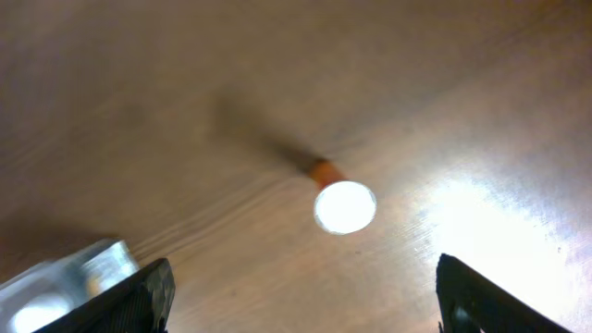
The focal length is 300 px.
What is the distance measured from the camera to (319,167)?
1.058 ft

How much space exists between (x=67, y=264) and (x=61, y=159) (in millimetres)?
127

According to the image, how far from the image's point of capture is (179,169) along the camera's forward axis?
33.0 cm

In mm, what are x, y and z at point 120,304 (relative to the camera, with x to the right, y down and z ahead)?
(-39, 31, 67)

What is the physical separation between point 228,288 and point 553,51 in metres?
0.434

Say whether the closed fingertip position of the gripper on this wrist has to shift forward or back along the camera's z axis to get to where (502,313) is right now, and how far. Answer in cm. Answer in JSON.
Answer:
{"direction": "back", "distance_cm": 2.9}

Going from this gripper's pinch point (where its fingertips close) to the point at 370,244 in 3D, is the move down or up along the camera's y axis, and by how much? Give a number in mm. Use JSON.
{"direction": "down", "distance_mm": 54}

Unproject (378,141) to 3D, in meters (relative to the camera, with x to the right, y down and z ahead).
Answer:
(0.092, -0.025, 0.323)

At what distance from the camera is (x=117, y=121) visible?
0.324m

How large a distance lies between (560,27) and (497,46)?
65 millimetres

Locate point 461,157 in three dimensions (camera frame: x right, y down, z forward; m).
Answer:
(0.182, -0.008, 0.324)

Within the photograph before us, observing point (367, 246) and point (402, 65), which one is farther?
point (367, 246)

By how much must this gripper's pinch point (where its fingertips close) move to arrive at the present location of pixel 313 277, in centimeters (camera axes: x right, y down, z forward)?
(2.3, 9.4, 24.8)

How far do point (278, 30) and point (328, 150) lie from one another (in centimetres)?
13.6

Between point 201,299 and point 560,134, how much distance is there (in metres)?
0.438

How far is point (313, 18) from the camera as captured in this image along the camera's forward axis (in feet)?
1.011

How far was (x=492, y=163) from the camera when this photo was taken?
0.324 m

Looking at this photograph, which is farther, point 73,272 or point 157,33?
point 157,33

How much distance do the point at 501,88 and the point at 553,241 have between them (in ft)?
0.601

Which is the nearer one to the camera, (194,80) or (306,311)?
(194,80)

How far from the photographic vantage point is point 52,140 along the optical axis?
1.076 ft

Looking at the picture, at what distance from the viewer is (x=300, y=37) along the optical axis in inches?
12.23

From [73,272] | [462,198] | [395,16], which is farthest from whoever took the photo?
[462,198]

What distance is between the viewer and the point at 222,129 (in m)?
0.323

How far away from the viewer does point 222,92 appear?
319 mm

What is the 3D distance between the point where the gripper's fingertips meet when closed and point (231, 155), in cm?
24.6

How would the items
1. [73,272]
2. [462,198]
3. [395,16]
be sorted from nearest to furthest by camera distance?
[73,272]
[395,16]
[462,198]
